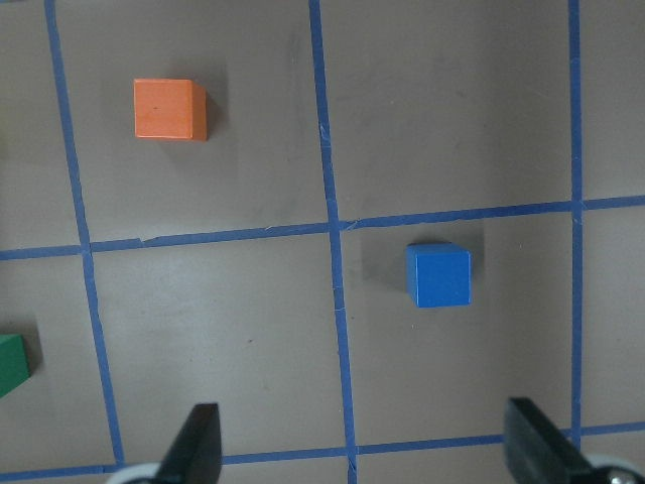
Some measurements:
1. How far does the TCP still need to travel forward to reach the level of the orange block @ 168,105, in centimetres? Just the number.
25.1
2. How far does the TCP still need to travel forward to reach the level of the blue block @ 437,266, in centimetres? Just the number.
25.7
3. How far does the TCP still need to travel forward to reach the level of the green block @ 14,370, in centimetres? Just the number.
29.3
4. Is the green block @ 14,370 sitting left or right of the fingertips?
left
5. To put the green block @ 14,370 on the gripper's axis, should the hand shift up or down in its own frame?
down
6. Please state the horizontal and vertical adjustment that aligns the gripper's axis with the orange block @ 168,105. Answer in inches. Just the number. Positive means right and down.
(-5.7, -5.7)
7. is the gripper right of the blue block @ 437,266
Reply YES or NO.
NO
